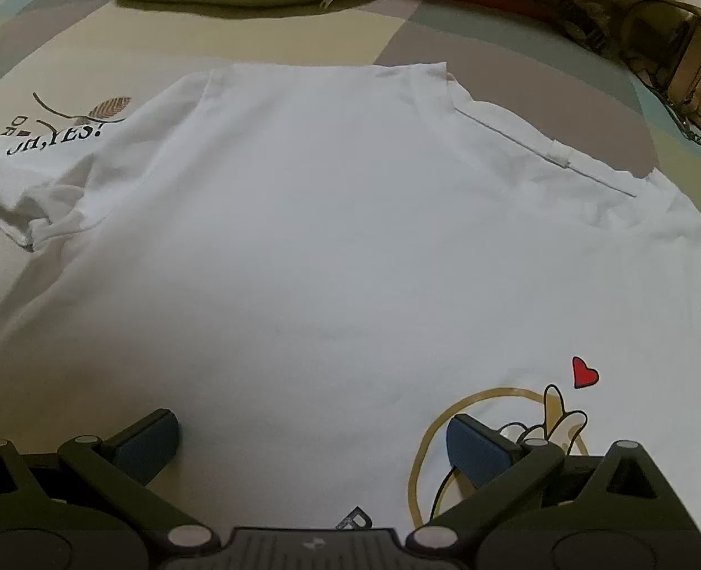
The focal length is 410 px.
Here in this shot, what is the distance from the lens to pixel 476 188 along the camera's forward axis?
0.21 meters

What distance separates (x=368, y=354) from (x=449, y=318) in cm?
3.7

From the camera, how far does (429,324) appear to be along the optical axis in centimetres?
16.4

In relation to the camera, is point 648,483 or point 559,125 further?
point 559,125

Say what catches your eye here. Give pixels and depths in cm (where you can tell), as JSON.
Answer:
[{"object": "white T-shirt", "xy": [328, 249], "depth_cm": 17.8}, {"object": "patchwork bedsheet", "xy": [468, 42], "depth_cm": 30.7}, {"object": "chain", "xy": [699, 139]}, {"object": "red heart", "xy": [584, 372], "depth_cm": 15.9}]

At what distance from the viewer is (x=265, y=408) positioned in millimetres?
141

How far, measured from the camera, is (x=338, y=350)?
0.15 metres

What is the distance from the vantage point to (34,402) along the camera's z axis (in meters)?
0.13

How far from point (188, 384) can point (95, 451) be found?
0.210ft

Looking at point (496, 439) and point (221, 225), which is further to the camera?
point (221, 225)

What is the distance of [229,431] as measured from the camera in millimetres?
136

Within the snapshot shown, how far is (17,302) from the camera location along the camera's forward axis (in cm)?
15.2

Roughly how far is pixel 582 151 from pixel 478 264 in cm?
14.6

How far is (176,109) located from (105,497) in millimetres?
227

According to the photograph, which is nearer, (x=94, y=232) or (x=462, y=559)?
(x=462, y=559)

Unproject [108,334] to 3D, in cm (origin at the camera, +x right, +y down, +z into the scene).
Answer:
(-9.8, 1.9, 14.9)

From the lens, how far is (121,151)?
0.670 ft

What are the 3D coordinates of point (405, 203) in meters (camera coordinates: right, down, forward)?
(0.026, -0.039, 0.195)
